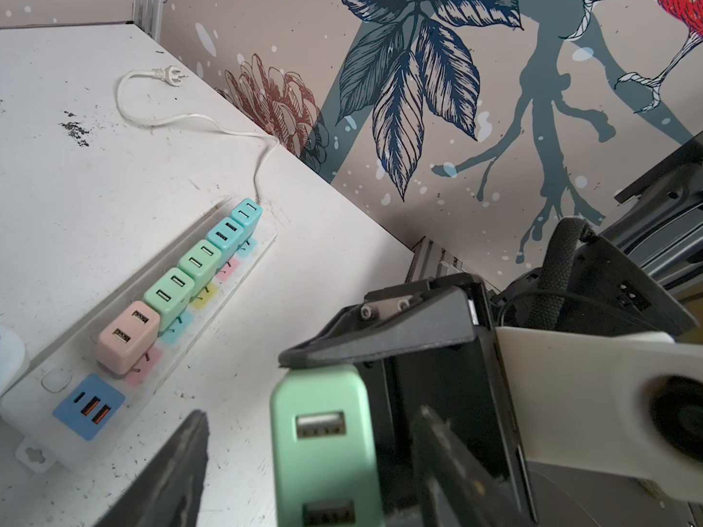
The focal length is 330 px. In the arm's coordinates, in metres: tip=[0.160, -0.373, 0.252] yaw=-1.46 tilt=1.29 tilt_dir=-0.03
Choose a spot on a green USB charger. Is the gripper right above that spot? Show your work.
Green USB charger: at (329, 501)
Where the gripper would land: (306, 425)
Error right in the image ≈ 0.002 m
Error up in the image ≈ -0.017 m
Image right, in the arm's axes = (cos(yaw), sin(yaw)) = (cos(-1.46), sin(-1.46)) = (0.111, -0.994)
Image up, in the arm's axes = (-sin(yaw), cos(yaw)) = (0.994, 0.111)
Move = error right × image right + error up × image up = 0.002 × (0.111, -0.994) + (-0.017) × (0.994, 0.111) = (-0.017, -0.004) m
Target = tip + move = (0.160, -0.373) + (-0.017, -0.004) = (0.143, -0.377) m
Length of the move = √((-0.017)² + (-0.004)²) = 0.017 m
Lined up (within 0.02 m)? 0.017 < 0.02, so yes
